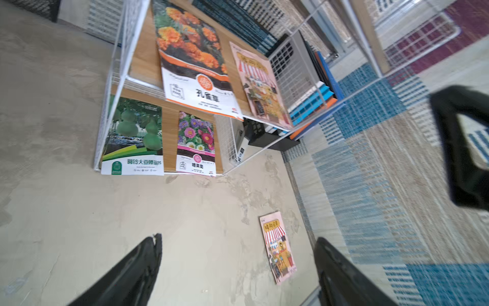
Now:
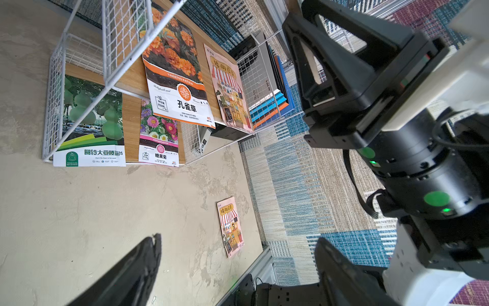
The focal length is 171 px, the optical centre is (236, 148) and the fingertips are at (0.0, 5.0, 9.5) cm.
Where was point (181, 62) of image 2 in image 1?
[203, 55]
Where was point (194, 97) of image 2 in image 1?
[216, 87]
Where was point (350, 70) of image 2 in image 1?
out of view
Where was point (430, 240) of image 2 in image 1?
out of view
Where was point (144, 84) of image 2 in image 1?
[159, 73]
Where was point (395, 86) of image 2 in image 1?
out of view
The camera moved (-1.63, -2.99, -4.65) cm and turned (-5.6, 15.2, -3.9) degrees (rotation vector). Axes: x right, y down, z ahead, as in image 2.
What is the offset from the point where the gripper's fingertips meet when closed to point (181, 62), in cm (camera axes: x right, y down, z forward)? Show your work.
Match in image 1: (203, 55)
Lens distortion: small
With the camera's turn undone = (203, 55) rotated by (5.6, -15.2, 3.9) degrees = (157, 18)
Parallax in y = 18 - 62 = -44 px
Pixels from centre = 18 - 148 = -130 px
Depth = (focal length * move down - pixels from centre * move ahead) / parallax = (171 * (-2.99) - (-130) * (-4.65)) / (-44) = (-511.29 - 604.5) / (-44) = -1115.79 / (-44) = 25.4 cm
Right of the camera: about -8.2 cm
Down from the camera: about -12.0 cm
From the fingertips = (right, down, depth) - fingertips = (-8.2, -12.0, 25.4) - (0.0, 5.0, 9.5) = (-8.2, -17.0, 15.9) cm
If I closed now, would that point be between the fingertips? no
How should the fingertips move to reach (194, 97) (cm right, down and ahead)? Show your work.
Match in image 1: (216, 87)
Lens distortion: small
With the camera's turn undone = (216, 87) rotated by (5.6, -15.2, 3.9) degrees = (171, 59)
Parallax in y = 59 - 97 = -38 px
Pixels from centre = 59 - 148 = -89 px
Depth = (focal length * move down - pixels from centre * move ahead) / parallax = (171 * (-2.99) - (-89) * (-4.65)) / (-38) = (-511.29 - 413.85) / (-38) = -925.14 / (-38) = 24.3 cm
Right of the camera: about -6.0 cm
Down from the camera: about -6.9 cm
From the fingertips = (right, down, depth) - fingertips = (-6.0, -6.9, 24.3) - (0.0, 5.0, 9.5) = (-6.0, -11.9, 14.8) cm
If I closed now, would that point be between the fingertips? no
